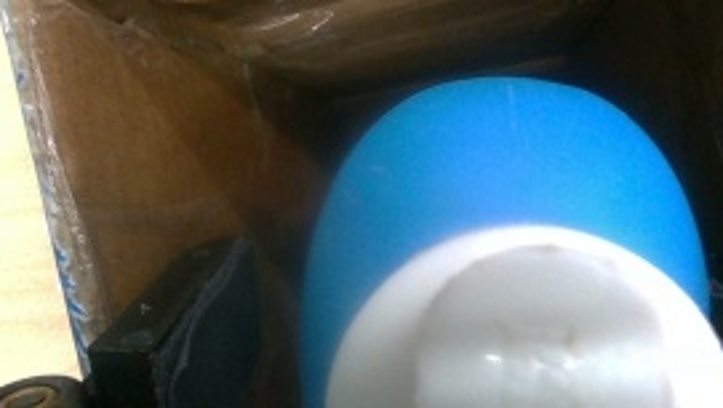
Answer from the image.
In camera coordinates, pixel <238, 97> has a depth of 13.6 centimeters.
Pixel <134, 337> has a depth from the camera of 6.6 centimeters.
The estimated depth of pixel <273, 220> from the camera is 13.6 centimeters.
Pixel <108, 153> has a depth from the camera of 8.9 centimeters.
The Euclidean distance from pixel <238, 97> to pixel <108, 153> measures 5.1 centimeters.
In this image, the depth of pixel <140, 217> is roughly 8.2 centimeters.
